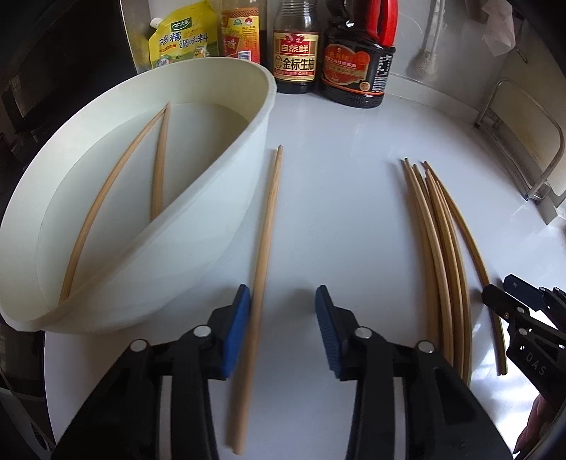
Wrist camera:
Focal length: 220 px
Which has the larger distance to the camera, the spot at (328, 403) or the spot at (437, 218)? Reply in plain English.
Answer: The spot at (437, 218) is the more distant one.
Which has the larger distance to the camera, the spot at (168, 365) or the spot at (315, 121)? Reply in plain English.
Answer: The spot at (315, 121) is the more distant one.
Which has the larger distance to the camera, the spot at (152, 82) or the spot at (254, 120)? Reply in plain English.
Answer: The spot at (152, 82) is the more distant one.
Depth reading at the spot at (277, 417)? Reply in plain English.
Answer: It's roughly 3.5 in from the lens.
